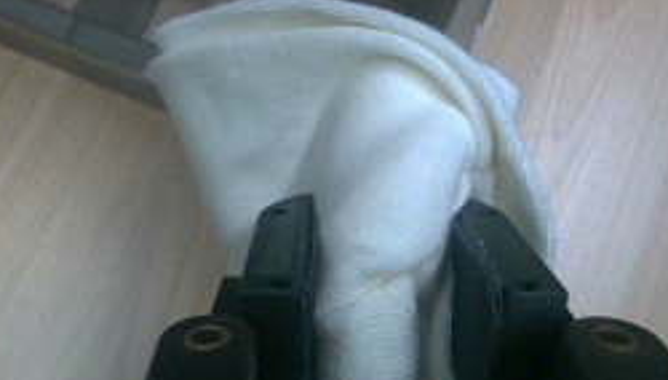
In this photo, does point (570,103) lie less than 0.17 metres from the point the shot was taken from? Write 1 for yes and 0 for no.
0

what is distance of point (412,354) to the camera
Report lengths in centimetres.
Looks like 9.1 centimetres.

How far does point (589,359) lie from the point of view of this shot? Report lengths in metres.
Estimated at 0.067 metres.

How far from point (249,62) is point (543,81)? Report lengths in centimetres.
Looks like 17.5 centimetres.

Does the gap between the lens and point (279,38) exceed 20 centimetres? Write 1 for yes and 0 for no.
0

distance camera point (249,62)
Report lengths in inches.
Roughly 4.4 inches from the viewpoint.

